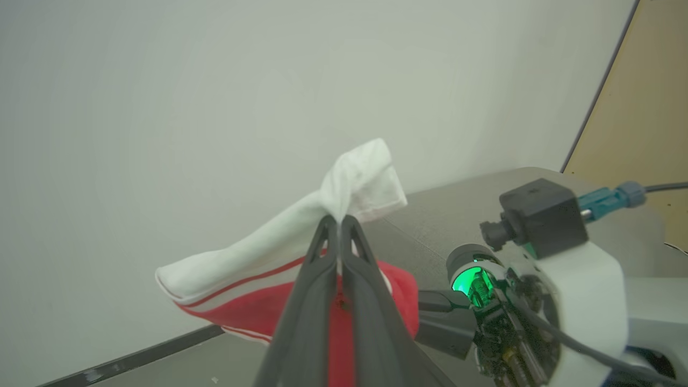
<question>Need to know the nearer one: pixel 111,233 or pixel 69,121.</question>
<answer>pixel 69,121</answer>
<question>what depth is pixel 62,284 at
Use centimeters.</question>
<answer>41.3</answer>
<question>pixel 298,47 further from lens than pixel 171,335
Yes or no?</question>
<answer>No.</answer>
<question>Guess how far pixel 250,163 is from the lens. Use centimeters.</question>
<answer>51.5</answer>
